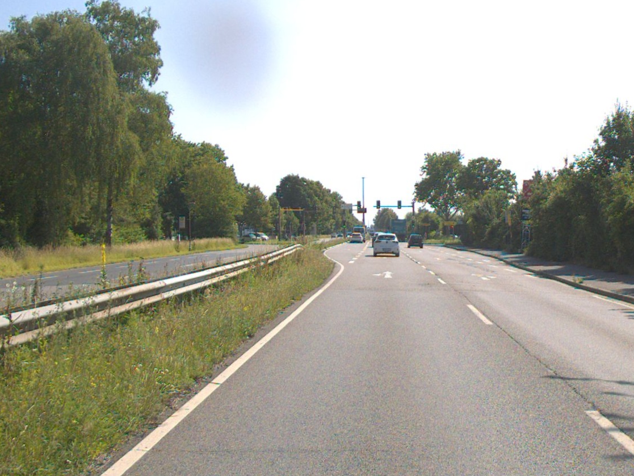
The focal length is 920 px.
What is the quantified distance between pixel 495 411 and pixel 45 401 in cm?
368

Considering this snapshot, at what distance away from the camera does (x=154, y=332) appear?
9913mm

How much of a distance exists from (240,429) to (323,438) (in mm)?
741

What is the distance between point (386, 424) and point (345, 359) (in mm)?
3820

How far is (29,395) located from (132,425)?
28.5 inches

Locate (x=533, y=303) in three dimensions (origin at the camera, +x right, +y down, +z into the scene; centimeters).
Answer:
(493, 142, 2054)

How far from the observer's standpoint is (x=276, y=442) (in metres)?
6.86

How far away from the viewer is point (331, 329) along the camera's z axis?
49.2ft

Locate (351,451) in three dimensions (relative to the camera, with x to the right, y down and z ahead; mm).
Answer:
(247, 1454, 6578)

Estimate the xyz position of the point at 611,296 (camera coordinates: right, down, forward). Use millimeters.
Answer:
(7881, 1490, 24055)

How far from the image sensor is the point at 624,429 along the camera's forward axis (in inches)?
284

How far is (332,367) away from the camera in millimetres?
10612

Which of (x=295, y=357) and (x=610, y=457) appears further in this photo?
(x=295, y=357)

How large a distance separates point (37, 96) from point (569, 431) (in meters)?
51.4

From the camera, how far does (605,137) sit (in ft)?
132

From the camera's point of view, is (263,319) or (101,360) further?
(263,319)

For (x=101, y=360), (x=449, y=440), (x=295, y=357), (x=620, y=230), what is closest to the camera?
(x=449, y=440)

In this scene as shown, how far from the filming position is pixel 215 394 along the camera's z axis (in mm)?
8980

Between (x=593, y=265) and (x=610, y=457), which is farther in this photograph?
(x=593, y=265)

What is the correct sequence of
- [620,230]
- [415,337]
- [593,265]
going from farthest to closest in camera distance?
[593,265]
[620,230]
[415,337]

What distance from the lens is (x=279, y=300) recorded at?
1855 centimetres

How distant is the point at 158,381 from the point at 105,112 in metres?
51.5

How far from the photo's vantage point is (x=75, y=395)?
6.72m
